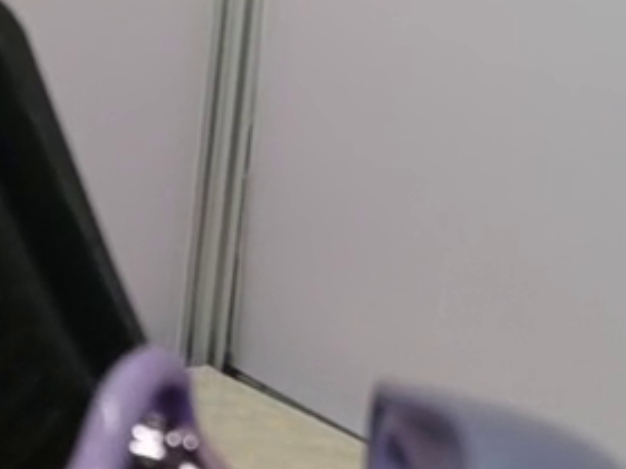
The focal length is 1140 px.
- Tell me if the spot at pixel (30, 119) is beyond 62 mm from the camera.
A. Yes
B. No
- A
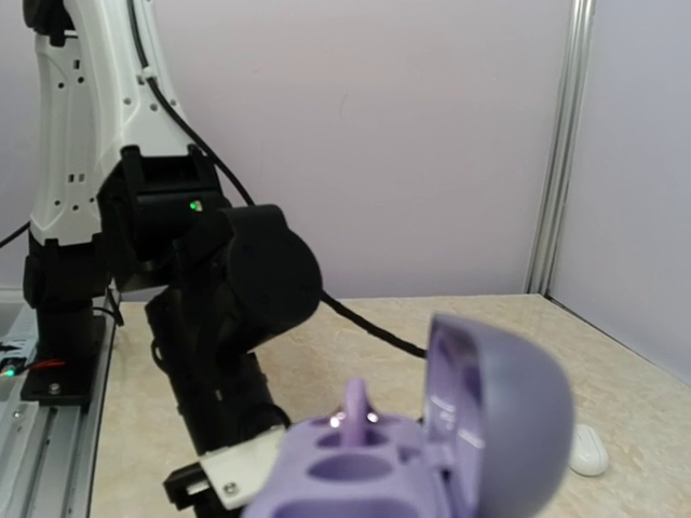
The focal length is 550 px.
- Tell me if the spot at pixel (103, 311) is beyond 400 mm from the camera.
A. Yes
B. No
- A
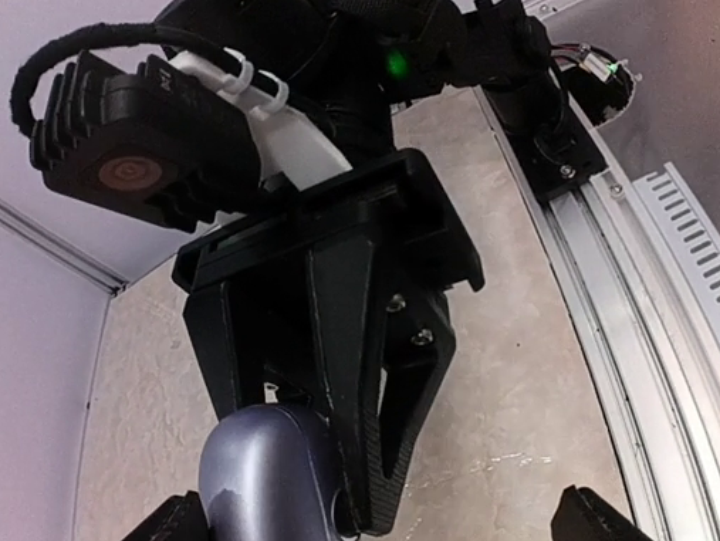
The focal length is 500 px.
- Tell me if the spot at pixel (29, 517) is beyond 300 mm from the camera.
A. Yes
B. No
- A
